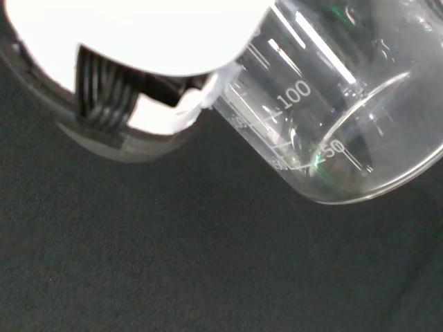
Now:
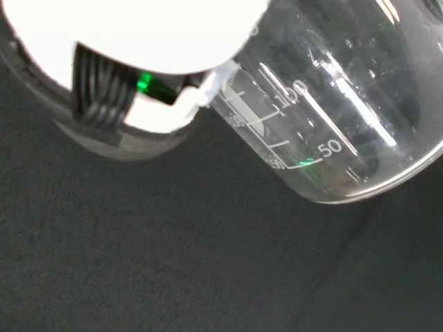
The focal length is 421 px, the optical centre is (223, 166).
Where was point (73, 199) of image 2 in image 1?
[90, 242]
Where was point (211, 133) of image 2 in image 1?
[238, 170]
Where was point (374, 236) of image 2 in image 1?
[434, 288]
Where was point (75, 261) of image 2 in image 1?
[91, 312]
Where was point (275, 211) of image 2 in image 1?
[314, 258]
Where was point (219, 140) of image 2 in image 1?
[247, 177]
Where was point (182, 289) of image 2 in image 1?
out of view
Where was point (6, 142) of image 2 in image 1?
[23, 181]
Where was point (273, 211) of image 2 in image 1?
[311, 258]
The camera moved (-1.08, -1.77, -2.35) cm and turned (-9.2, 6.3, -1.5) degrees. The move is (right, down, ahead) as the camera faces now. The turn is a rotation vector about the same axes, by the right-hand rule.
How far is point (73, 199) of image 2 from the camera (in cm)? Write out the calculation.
Same point in image 1: (90, 242)
Lens distortion: small
Without the rotation = (90, 242) rotated by (9.2, -6.3, 1.5) degrees = (38, 171)
Parallax in x = 38 - 73 = -35 px
Pixels from centre = 38 - 223 = -185 px
Depth = (focal length · move right - pixels from centre · move ahead) / parallax = (421 · (-1.08) - (-185) · (-2.35)) / (-35) = (-454.68 - 434.75) / (-35) = -889.43 / (-35) = 25.4 cm
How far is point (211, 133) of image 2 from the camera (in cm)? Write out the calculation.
Same point in image 1: (238, 170)
Lens distortion: small
Without the rotation = (238, 170) rotated by (9.2, -6.3, 1.5) degrees = (192, 102)
Parallax in y = 102 - 133 = -31 px
Pixels from centre = 102 - 166 = -64 px
Depth = (focal length · move down - pixels from centre · move ahead) / parallax = (421 · (-1.77) - (-64) · (-2.35)) / (-31) = (-745.17 - 150.4) / (-31) = -895.57 / (-31) = 28.9 cm
